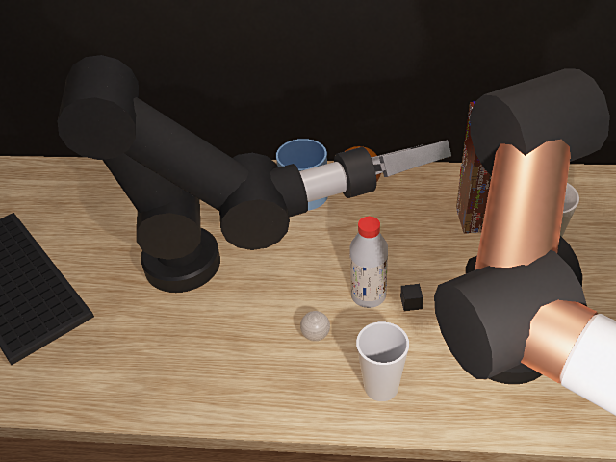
Input: what's the real distance the cup at pixel (382, 349) to the bottle at pixel (369, 264)
[A] 6 centimeters [B] 12 centimeters
Output: B
Input: is the camera less than 45 centimeters away from the block at pixel (411, 297)
[A] Yes [B] No
Output: B
Input: how far is the ball at pixel (315, 325) from the block at pixel (411, 297) in real life
[A] 55 centimeters [B] 29 centimeters [C] 15 centimeters [D] 107 centimeters
Output: C
